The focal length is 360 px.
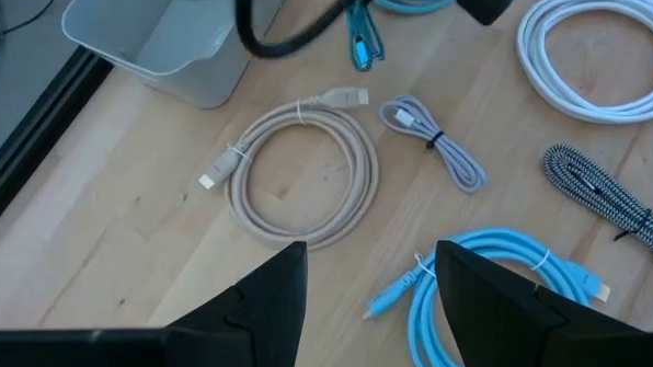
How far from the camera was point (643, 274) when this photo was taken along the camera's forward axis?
0.881 ft

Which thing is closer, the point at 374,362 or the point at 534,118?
the point at 374,362

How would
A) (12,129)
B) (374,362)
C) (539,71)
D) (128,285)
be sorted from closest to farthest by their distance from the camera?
(374,362) → (539,71) → (128,285) → (12,129)

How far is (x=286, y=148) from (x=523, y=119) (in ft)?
0.720

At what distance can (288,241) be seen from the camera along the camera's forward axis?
31.9 centimetres

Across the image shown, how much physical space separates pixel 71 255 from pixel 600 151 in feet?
1.657

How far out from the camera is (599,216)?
0.931ft

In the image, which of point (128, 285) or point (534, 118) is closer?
point (534, 118)

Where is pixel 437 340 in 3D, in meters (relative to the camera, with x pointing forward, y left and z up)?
(0.272, -0.087, -0.123)

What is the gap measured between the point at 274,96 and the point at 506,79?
0.224 metres

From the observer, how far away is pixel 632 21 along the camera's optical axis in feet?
1.045

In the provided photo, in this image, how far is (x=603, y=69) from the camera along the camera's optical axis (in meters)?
0.313

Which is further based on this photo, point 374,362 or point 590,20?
point 590,20

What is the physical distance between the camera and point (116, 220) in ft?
1.178

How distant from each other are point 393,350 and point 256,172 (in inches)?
7.89

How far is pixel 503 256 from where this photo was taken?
0.275 metres

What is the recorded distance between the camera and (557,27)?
0.330m

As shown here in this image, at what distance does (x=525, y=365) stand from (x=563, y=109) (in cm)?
30.8

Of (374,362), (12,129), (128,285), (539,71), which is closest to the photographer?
(374,362)

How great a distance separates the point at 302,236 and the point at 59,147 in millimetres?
293

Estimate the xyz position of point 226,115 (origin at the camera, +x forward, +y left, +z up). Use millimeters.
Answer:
(367, 102, 69)

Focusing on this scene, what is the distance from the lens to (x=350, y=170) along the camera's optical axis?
32.7cm

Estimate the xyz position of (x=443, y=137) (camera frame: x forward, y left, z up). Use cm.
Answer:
(30.7, -10.2, 4.0)
